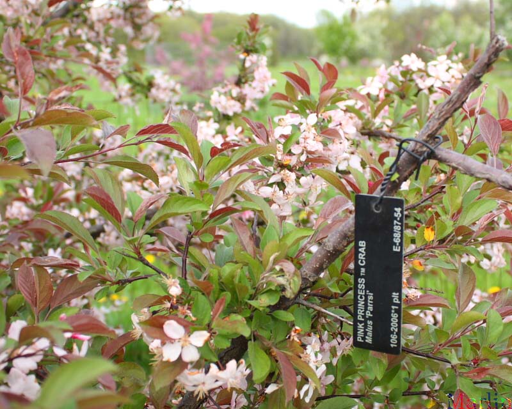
<question>What's the camera's distance to the reddish-purple leaf located at (x=47, y=262)?
(a) 474 mm (b) 253 mm</question>
<answer>a</answer>
<question>What's the camera's distance to the wire twist?
(a) 270 mm (b) 430 mm</question>
<answer>b</answer>
<question>What's the camera's distance to the green leaf located at (x=63, y=119)?
(a) 405 mm (b) 270 mm (c) 607 mm</question>
<answer>a</answer>
<question>What's the camera's distance to the thin twig located at (x=322, y=310)?
(a) 739 mm (b) 466 mm</question>
<answer>b</answer>
<question>What's the camera's distance to the black plant tag?
(a) 756 mm (b) 268 mm (c) 451 mm</question>
<answer>c</answer>
<question>What's the camera's distance to the surface at (x=391, y=263)?
(a) 211 mm (b) 47 mm (c) 446 mm (d) 100 mm</question>
<answer>c</answer>
